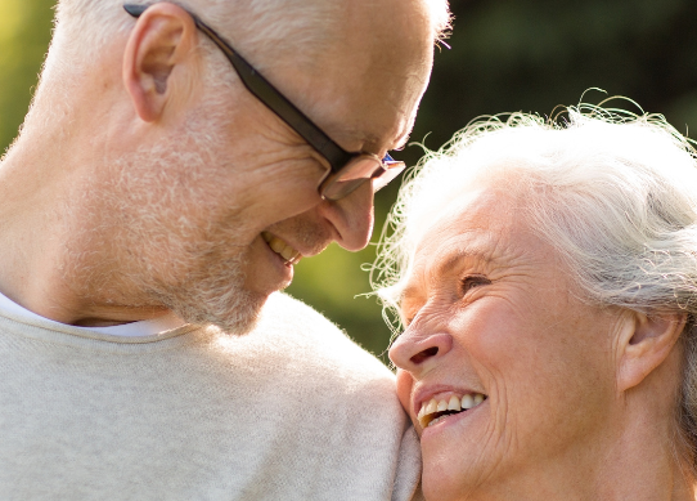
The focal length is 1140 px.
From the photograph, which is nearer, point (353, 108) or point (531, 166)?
point (353, 108)

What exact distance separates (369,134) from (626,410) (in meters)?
0.86

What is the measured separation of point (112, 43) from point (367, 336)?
8965 mm

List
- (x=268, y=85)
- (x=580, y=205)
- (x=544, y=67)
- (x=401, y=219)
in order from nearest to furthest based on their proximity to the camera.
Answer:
(x=268, y=85) < (x=580, y=205) < (x=401, y=219) < (x=544, y=67)

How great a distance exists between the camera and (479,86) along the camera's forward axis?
1043 cm

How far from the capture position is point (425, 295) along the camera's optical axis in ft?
8.47

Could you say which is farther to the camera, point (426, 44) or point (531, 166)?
point (531, 166)

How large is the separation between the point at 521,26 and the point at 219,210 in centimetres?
847

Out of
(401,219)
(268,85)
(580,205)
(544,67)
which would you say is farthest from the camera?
(544,67)

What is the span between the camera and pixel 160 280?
206cm

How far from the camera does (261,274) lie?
2.14m

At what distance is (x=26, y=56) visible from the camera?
18000 mm

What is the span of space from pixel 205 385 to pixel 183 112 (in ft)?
1.66

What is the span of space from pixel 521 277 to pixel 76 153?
94 cm

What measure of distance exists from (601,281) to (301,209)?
2.30 ft

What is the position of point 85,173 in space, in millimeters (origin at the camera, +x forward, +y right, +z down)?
(2086, -484, -142)

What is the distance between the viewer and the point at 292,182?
2.07 meters

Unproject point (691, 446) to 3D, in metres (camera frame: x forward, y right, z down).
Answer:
(2.54, 0.76, 0.43)

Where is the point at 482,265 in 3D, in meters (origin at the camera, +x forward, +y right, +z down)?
(2.43, 0.29, 0.03)

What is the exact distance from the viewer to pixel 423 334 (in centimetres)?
242

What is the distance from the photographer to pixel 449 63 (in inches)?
412

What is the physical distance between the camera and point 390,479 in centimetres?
218

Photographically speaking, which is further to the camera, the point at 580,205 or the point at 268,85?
the point at 580,205
